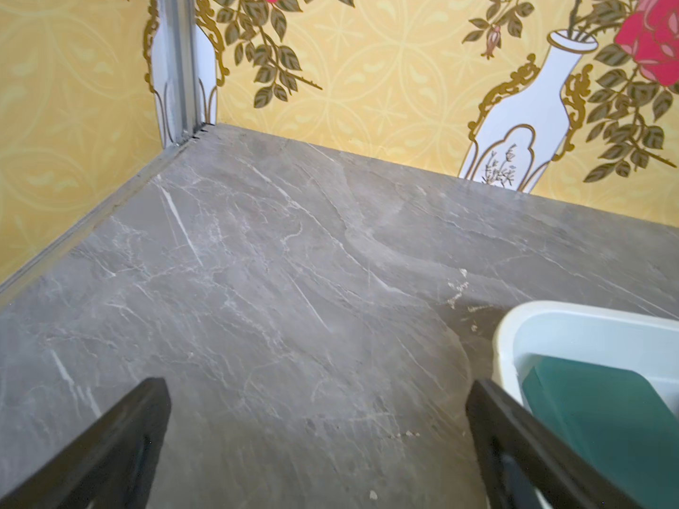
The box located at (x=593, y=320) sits 19.6 cm from the camera.
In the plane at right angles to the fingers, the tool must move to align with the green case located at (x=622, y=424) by 17.0 cm to the right and 8.6 cm down.
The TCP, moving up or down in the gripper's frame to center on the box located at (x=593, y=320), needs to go 5.5 cm down.
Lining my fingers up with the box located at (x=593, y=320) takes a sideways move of 17.3 cm to the right.
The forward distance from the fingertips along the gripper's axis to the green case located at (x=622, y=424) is 4.5 cm.
